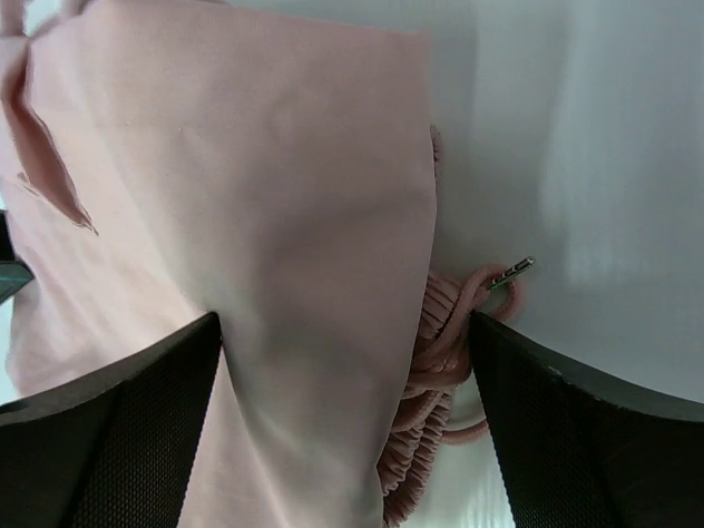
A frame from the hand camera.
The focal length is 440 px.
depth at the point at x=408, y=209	5 inches.
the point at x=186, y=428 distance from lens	5 inches.
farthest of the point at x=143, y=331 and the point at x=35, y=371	The point at x=35, y=371.
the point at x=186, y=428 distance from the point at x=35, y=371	8 inches.
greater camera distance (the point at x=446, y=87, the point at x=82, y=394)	The point at x=446, y=87.
